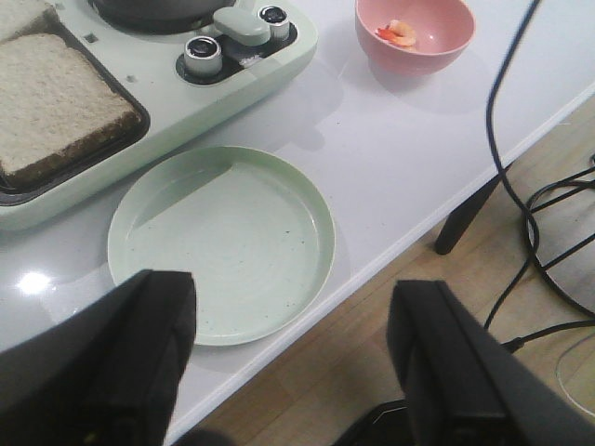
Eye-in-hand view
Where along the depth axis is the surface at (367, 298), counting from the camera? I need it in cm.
122 cm
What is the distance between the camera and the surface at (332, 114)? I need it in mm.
492 mm
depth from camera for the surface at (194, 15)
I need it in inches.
17 in
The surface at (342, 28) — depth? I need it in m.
0.57 m
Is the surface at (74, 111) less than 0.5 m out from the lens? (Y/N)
Y
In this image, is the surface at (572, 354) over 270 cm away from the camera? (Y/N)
N
